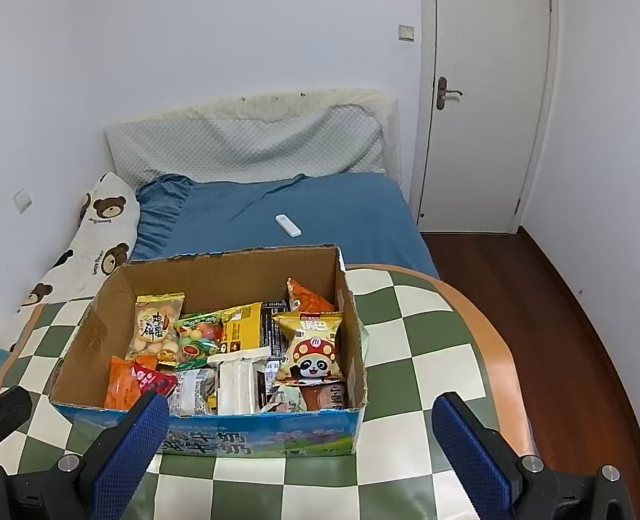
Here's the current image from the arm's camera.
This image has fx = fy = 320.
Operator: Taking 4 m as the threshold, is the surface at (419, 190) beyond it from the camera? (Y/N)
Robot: N
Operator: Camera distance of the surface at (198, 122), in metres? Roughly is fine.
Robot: 1.5 m
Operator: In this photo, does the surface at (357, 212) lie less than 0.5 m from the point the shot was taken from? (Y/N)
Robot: N
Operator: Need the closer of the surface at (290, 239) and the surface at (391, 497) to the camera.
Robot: The surface at (391, 497)
